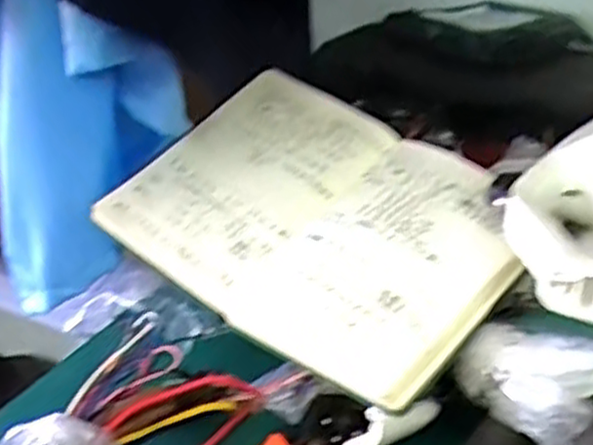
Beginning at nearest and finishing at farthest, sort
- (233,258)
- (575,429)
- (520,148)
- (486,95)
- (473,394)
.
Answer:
1. (575,429)
2. (473,394)
3. (233,258)
4. (520,148)
5. (486,95)

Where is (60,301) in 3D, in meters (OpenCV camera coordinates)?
(-0.204, 0.068, 0.652)

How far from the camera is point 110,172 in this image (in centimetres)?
62.6

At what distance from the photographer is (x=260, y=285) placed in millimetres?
521

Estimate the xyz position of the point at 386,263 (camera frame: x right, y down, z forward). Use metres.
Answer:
(0.060, 0.028, 0.510)

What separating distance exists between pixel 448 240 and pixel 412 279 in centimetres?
4.5

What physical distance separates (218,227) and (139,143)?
114 mm

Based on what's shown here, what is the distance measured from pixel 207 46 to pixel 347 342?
268 mm

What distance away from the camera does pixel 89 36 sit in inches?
19.93

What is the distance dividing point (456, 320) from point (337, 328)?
0.07 metres

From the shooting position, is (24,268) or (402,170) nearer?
(402,170)

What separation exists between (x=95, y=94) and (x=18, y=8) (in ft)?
0.27

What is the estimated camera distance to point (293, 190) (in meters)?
0.58

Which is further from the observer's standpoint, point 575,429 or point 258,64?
point 258,64

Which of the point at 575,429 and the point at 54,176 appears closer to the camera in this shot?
the point at 575,429

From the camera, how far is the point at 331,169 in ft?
1.96

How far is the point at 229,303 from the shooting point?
517mm

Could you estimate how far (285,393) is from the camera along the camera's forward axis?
1.663ft

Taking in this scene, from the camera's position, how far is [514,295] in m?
0.49

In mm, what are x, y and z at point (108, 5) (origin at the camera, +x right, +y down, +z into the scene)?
(-123, -142, 494)

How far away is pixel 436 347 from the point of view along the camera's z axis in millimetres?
467

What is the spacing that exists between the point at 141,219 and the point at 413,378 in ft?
0.80

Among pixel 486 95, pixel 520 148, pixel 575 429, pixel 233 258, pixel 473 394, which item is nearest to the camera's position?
pixel 575 429
